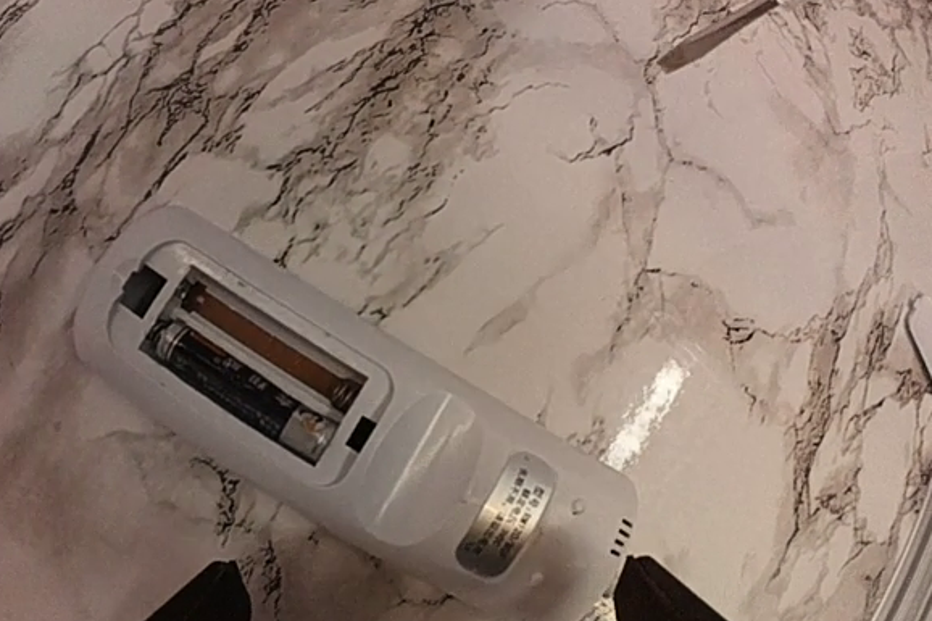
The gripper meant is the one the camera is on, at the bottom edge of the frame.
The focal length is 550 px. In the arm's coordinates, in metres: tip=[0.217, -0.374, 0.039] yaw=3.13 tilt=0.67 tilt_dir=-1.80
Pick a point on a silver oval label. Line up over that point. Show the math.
Silver oval label: pixel (511, 513)
Where the gripper would land: (422, 578)
Offset right in the image ≈ 0.019 m
Offset up in the image ≈ 0.014 m
Image right, in the arm's axes = (cos(yaw), sin(yaw)) = (cos(3.13), sin(3.13)) = (-1.000, 0.012)
Image up, in the arm's axes = (-sin(yaw), cos(yaw)) = (-0.012, -1.000)
Move = offset right * image right + offset up * image up = 0.019 * (-1.000, 0.012) + 0.014 * (-0.012, -1.000) = (-0.019, -0.014) m
Target = tip + move = (0.217, -0.374) + (-0.019, -0.014) = (0.198, -0.388) m
Length of the move = sqrt((-0.019)^2 + (-0.014)^2) = 0.024 m
Lined up before moving (within 0.02 m)? 0.024 >= 0.02, so no
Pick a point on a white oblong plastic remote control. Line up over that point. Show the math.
White oblong plastic remote control: pixel (432, 454)
Where the gripper would land: (422, 578)
Offset right in the image ≈ 0.003 m
Offset up in the image ≈ 0.027 m
Image right, in the arm's axes = (cos(yaw), sin(yaw)) = (cos(3.13), sin(3.13)) = (-1.000, 0.012)
Image up, in the arm's axes = (-sin(yaw), cos(yaw)) = (-0.012, -1.000)
Move = offset right * image right + offset up * image up = 0.003 * (-1.000, 0.012) + 0.027 * (-0.012, -1.000) = (-0.003, -0.027) m
Target = tip + move = (0.217, -0.374) + (-0.003, -0.027) = (0.214, -0.401) m
Length of the move = sqrt((-0.003)^2 + (-0.027)^2) = 0.027 m
Lined up before moving (within 0.02 m)? 0.027 >= 0.02, so no
